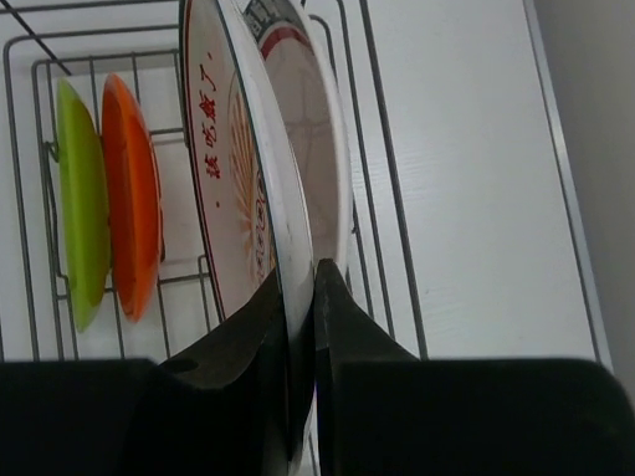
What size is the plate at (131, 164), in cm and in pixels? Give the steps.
True span ~ 12.7 cm
Edges: (124, 83), (143, 314)
Span in pixels = sqrt((143 - 124)**2 + (314 - 83)**2) = 232 px
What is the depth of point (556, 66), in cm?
46.5
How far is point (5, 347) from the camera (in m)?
0.350
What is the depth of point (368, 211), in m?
0.404
